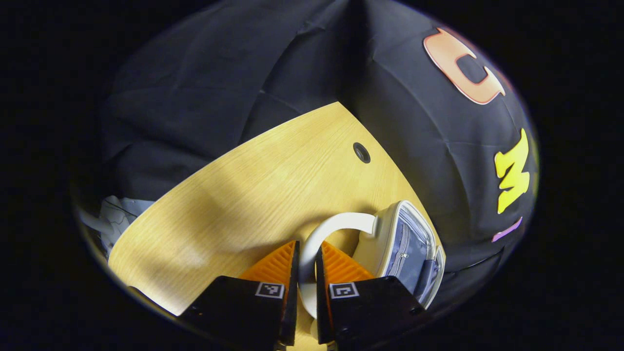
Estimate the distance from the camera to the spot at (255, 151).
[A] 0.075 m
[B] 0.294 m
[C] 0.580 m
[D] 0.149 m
[D] 0.149 m
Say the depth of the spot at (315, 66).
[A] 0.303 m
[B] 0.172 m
[A] 0.303 m
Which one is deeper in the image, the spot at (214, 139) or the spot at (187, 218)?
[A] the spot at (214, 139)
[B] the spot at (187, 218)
[A] the spot at (214, 139)
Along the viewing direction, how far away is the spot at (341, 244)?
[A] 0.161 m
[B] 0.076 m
[A] 0.161 m
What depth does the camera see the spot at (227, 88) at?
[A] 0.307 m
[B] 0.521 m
[A] 0.307 m
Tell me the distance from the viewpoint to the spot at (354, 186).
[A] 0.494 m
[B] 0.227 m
[B] 0.227 m
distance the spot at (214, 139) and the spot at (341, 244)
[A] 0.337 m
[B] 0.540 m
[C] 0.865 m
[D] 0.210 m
[B] 0.540 m
